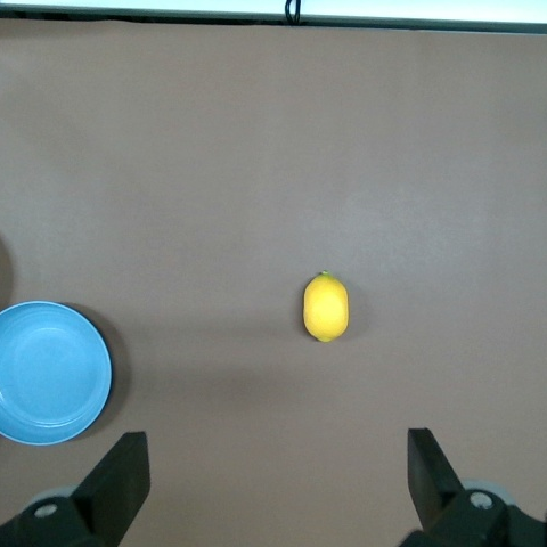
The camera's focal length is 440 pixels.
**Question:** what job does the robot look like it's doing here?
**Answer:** probably moving items on a table

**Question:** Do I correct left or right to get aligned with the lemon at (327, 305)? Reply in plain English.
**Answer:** With respect to the fingers, the lemon at (327, 305) is located on the right.

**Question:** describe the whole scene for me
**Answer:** a plain greyish-brown surface has a yellow lemon near the middle and a round blue dish partly cut off at the left. two black gripper fingers show at the bottom corners. there's a bright strip and a bit of dark cable along the top edge.

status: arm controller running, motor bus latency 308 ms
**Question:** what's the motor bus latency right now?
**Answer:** the motor bus latency is 308 ms.

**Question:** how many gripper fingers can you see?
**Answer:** there are two gripper fingers in view.

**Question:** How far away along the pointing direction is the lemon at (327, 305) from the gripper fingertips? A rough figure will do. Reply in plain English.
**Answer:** Projected onto the approach axis, the distance from the fingertips to the lemon at (327, 305) comes to 39 centimeters.

